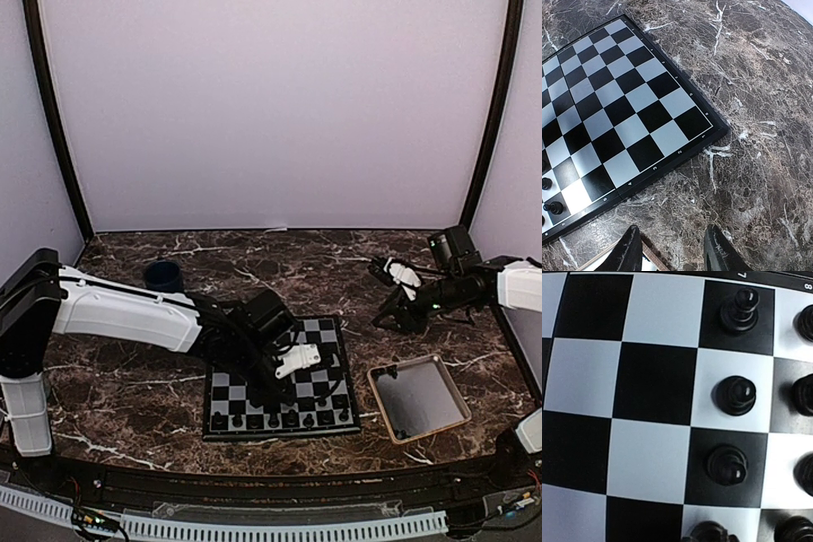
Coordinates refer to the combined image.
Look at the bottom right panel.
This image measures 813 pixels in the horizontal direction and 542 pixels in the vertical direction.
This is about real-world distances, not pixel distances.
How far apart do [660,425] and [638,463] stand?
18 millimetres

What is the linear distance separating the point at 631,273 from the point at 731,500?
105 mm

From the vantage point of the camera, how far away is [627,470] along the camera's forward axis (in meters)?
0.111

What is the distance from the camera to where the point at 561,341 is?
0.115 metres

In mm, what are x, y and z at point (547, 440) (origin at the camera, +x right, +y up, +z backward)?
(-56, -15, -112)

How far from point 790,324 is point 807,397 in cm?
3.3

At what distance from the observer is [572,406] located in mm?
113

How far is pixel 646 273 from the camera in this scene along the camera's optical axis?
11.5 centimetres

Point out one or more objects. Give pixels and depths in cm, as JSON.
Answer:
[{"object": "small black pawn", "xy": [709, 535], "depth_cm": 10.0}]

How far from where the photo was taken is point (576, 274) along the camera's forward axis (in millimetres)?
117

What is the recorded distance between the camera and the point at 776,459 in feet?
0.356

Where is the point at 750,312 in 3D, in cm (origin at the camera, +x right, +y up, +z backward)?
(2.8, 3.6, -10.3)

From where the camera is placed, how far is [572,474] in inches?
4.38

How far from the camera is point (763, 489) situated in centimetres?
10.8

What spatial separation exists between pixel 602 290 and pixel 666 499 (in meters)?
0.093
